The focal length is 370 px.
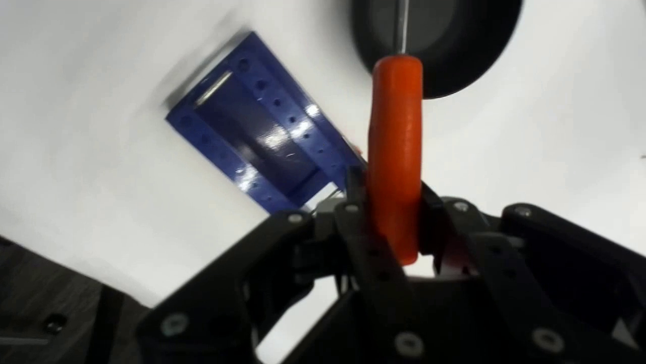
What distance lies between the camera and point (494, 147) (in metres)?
0.478

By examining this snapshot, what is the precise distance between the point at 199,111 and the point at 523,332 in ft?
1.039

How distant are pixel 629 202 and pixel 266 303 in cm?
66.7

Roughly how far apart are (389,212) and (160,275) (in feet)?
1.110

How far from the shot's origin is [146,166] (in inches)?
14.05

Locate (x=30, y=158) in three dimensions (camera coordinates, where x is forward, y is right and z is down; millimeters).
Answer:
(329, -262, -22)

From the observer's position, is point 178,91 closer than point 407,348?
No

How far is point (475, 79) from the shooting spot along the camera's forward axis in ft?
1.231

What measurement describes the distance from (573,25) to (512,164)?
18.2 cm

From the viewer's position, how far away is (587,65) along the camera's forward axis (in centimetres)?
47.8

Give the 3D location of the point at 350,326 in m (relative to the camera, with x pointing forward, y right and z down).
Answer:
(0.080, 0.005, 0.031)

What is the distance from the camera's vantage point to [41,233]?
35.1 cm

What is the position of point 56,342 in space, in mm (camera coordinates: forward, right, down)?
(1313, -952, 560)

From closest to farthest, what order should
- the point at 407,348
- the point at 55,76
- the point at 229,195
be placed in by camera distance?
the point at 407,348 → the point at 55,76 → the point at 229,195

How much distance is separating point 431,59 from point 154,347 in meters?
0.392

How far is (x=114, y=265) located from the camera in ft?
1.250

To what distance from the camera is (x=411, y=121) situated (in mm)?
143

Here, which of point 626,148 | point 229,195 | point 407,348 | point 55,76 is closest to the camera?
point 407,348

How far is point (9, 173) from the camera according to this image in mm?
328

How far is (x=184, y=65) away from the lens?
33.4 centimetres

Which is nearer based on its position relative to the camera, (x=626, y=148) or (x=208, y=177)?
(x=208, y=177)

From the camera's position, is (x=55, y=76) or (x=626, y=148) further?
(x=626, y=148)
